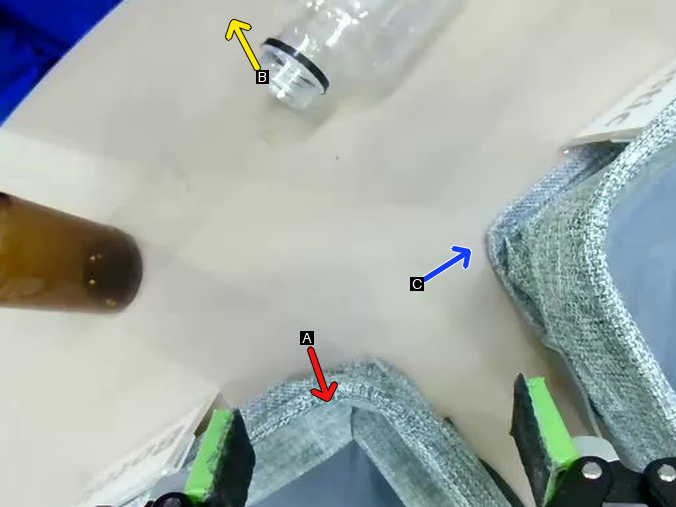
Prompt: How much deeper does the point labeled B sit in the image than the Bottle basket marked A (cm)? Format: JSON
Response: {"estimate_cm": 11.9}

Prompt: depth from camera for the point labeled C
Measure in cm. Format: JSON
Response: {"estimate_cm": 24.6}

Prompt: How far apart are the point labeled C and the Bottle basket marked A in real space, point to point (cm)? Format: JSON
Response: {"estimate_cm": 11.5}

